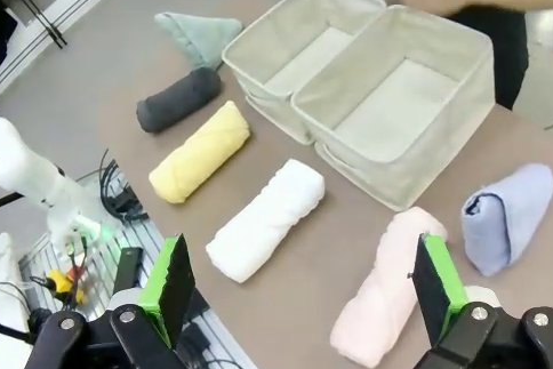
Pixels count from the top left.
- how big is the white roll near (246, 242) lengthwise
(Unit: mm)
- 214 mm.
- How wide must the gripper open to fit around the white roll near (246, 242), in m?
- 0.074 m.
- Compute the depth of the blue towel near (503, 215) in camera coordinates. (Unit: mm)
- 431 mm.
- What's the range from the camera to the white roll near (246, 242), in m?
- 0.616 m.
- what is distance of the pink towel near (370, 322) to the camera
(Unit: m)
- 0.487 m.
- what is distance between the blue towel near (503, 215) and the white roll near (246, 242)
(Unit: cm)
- 37.1 cm.
